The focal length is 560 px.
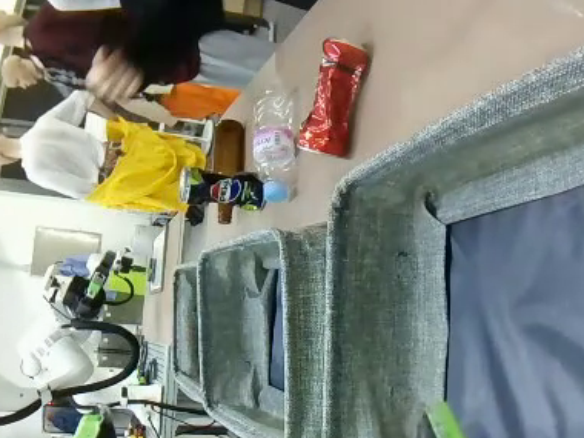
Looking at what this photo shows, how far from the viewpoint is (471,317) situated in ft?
1.233

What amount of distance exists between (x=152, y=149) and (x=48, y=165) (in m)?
0.534

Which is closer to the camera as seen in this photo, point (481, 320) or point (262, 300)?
point (481, 320)

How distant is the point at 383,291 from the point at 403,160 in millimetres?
122

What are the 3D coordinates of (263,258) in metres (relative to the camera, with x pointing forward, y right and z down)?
(0.735, -0.037, 0.053)

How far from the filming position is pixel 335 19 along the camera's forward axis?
2.213 feet

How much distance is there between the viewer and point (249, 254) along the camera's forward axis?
719 millimetres

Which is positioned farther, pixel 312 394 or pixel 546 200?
pixel 312 394

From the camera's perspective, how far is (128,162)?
2649 mm

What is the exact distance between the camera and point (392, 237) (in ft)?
1.435

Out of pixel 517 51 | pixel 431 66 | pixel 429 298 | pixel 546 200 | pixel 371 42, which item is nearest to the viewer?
pixel 546 200

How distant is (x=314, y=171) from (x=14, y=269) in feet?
16.209

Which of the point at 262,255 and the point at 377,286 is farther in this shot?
the point at 262,255

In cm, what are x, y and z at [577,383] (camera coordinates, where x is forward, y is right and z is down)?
(27.7, 16.3, 8.9)

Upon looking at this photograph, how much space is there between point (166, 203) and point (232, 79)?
715 millimetres

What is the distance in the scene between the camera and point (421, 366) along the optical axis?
0.410 m

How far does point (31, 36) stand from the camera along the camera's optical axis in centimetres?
201.8

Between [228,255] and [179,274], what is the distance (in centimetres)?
35.6

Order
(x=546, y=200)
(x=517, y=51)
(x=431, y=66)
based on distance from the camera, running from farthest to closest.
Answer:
(x=431, y=66) → (x=517, y=51) → (x=546, y=200)

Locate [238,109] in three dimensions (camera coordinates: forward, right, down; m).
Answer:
(1.088, -0.103, -0.218)

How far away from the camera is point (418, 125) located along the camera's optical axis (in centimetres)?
47.9

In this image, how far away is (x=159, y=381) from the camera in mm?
2302

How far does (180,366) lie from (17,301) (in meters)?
4.453
